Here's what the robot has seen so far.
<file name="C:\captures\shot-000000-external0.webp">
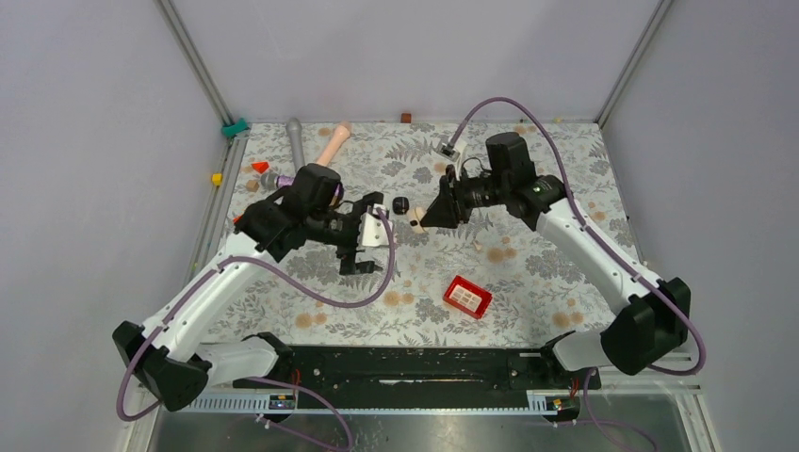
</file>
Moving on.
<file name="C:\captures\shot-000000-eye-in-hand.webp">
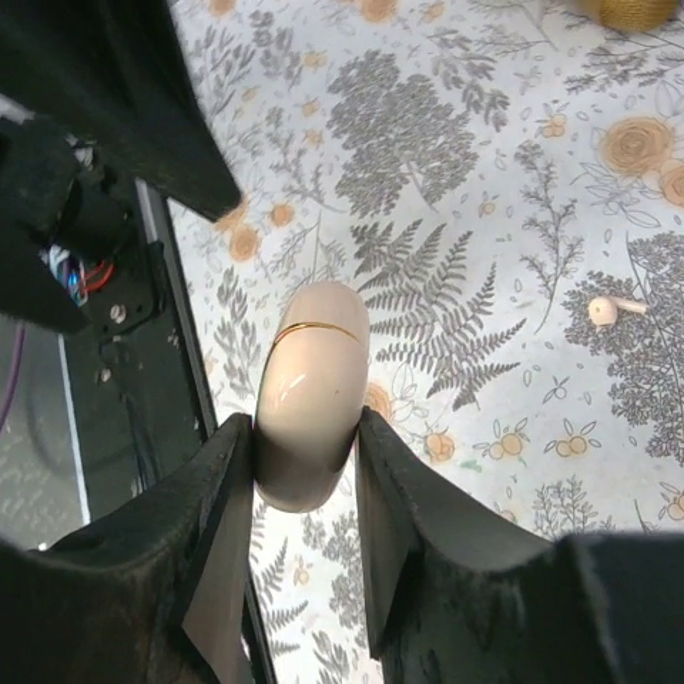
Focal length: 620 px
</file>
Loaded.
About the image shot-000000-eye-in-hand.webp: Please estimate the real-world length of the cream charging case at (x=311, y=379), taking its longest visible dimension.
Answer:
Approximately 5.5 cm
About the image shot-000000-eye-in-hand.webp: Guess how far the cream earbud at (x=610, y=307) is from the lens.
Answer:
Approximately 34.9 cm
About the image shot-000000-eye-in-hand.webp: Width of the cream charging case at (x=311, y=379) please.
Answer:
Approximately 2.2 cm
